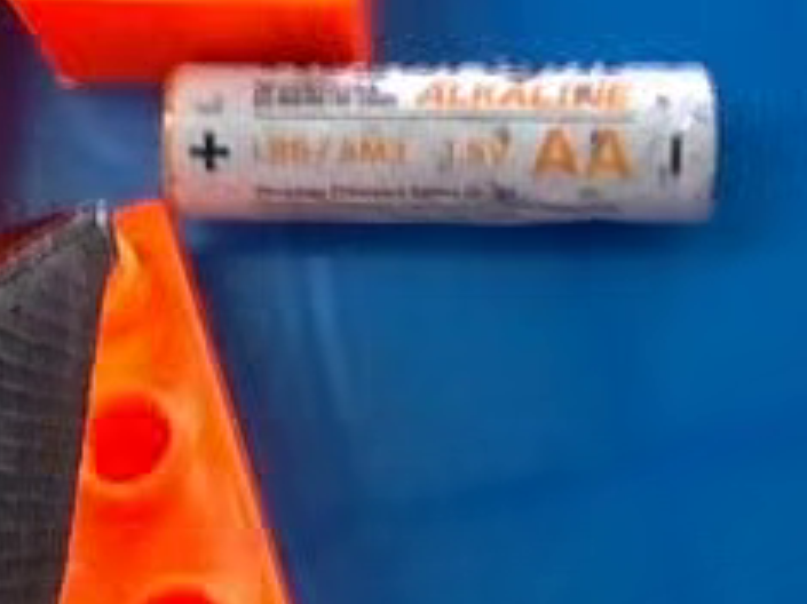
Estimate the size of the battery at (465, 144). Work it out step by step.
Physical span ~ 4.9 cm
Edge pixels: (163, 144), (715, 144)
Span in the image = 715 - 163 = 552 px
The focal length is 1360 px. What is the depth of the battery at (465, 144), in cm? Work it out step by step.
Depth = focal length * physical span / span in the image = 1360 * 4.9 / 552 = 12.1 cm
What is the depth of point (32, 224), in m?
0.092
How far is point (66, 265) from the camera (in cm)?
8.9
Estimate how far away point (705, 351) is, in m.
0.122
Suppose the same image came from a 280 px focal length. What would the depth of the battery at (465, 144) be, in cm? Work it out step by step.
Depth = focal length * physical span / span in the image = 280 * 4.9 / 552 = 2.5 cm
